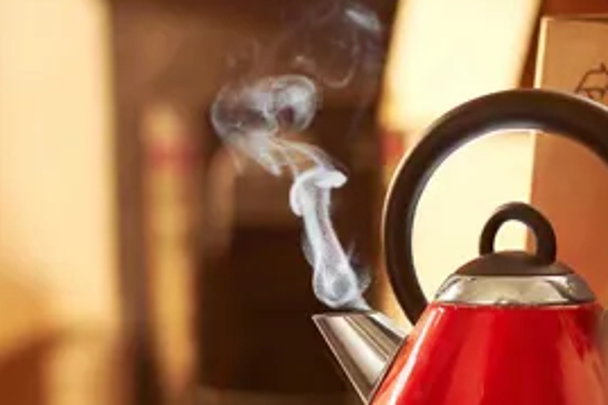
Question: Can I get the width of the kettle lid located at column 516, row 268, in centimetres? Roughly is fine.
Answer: 7 cm

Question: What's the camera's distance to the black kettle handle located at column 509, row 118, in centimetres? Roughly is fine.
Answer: 139 cm

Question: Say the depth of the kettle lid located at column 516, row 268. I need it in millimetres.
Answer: 1414 mm

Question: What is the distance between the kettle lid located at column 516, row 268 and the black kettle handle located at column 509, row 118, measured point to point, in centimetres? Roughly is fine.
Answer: 9 cm

